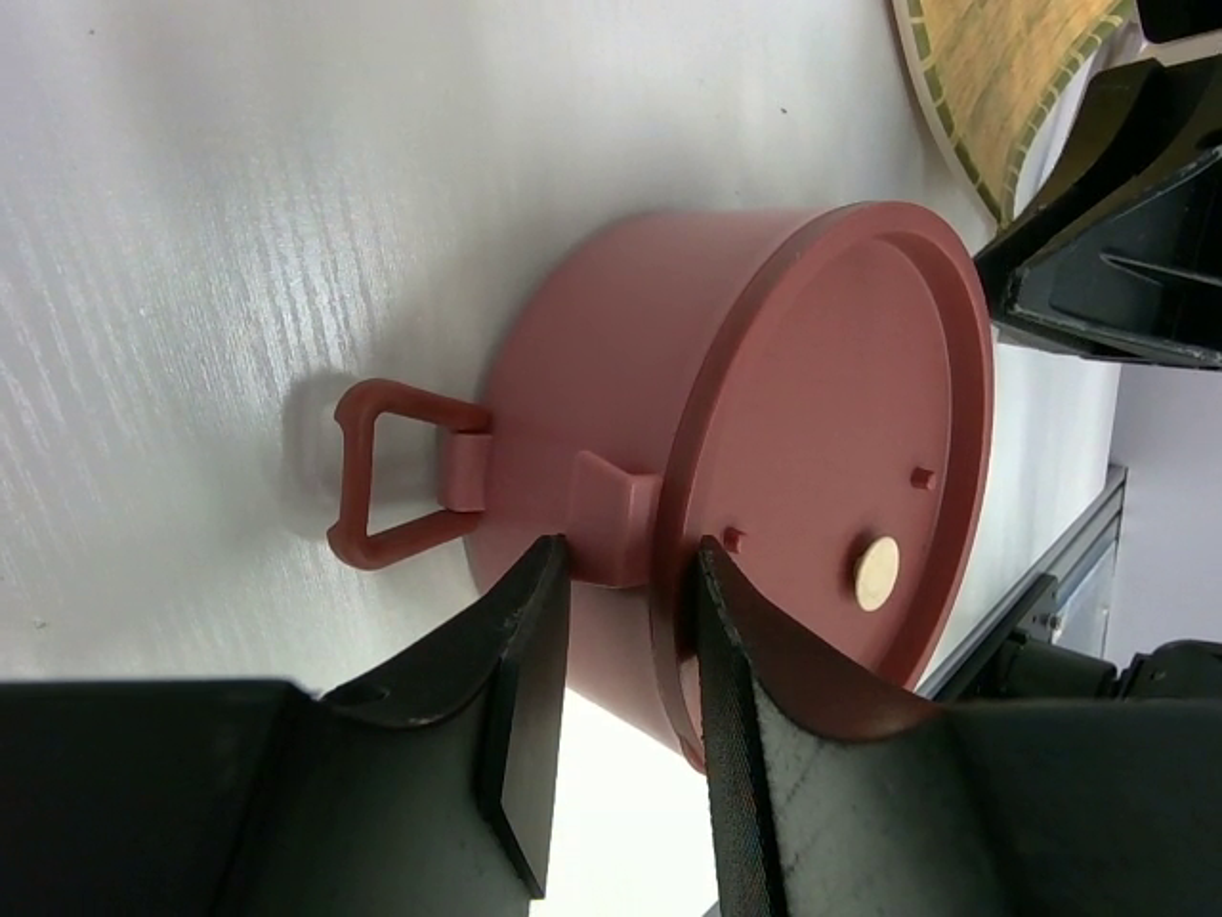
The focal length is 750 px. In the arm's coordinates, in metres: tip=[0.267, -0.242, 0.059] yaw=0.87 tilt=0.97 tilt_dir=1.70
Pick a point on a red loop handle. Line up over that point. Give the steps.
Red loop handle: pixel (371, 400)
Spot straight below the gripper: (485, 507)
Gap right in the image ≈ -0.031 m
Gap up in the image ≈ 0.031 m
Image right, in the arm's axes = (cos(yaw), sin(yaw)) = (cos(0.87), sin(0.87)) = (0.645, 0.764)
Image up, in the arm's axes = (-sin(yaw), cos(yaw)) = (-0.764, 0.645)
Move = gap right · image right + gap up · image up = -0.031 · (0.645, 0.764) + 0.031 · (-0.764, 0.645) = (-0.044, -0.004) m
Goal = tip + move = (0.267, -0.242) + (-0.044, -0.004) = (0.223, -0.246) m
Length of the move = √((-0.044)² + (-0.004)²) = 0.044 m
Lined up to begin with (within 0.02 m)? 0.044 ≥ 0.02, so no
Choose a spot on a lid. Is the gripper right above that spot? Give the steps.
Lid: pixel (829, 453)
Spot straight below the gripper: (485, 507)
Gap right in the image ≈ 0.058 m
Gap up in the image ≈ 0.014 m
Image right, in the arm's axes = (cos(yaw), sin(yaw)) = (cos(0.87), sin(0.87)) = (0.645, 0.764)
Image up, in the arm's axes = (-sin(yaw), cos(yaw)) = (-0.764, 0.645)
Move = gap right · image right + gap up · image up = 0.058 · (0.645, 0.764) + 0.014 · (-0.764, 0.645) = (0.027, 0.053) m
Goal = tip + move = (0.267, -0.242) + (0.027, 0.053) = (0.294, -0.189) m
Length of the move = √(0.027² + 0.053²) = 0.059 m
Lined up (within 0.02 m)? 0.059 ≥ 0.02, so no
